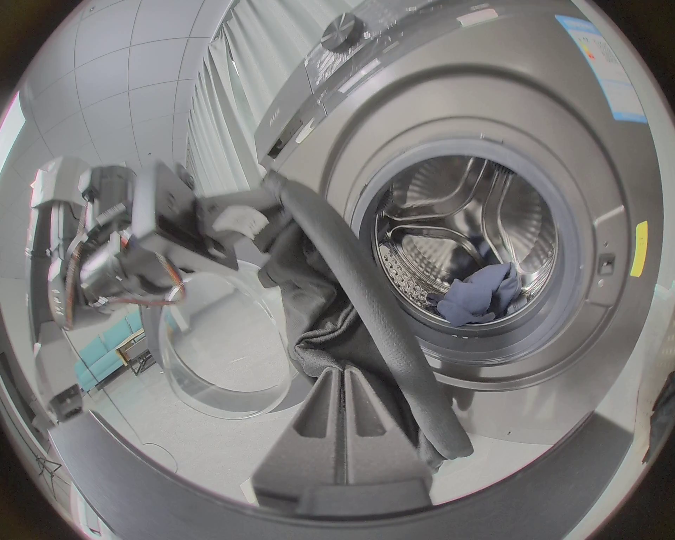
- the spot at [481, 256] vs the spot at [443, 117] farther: spot at [481, 256]
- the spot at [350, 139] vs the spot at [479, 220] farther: spot at [479, 220]
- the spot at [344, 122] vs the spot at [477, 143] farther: spot at [344, 122]
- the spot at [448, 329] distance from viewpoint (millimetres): 307
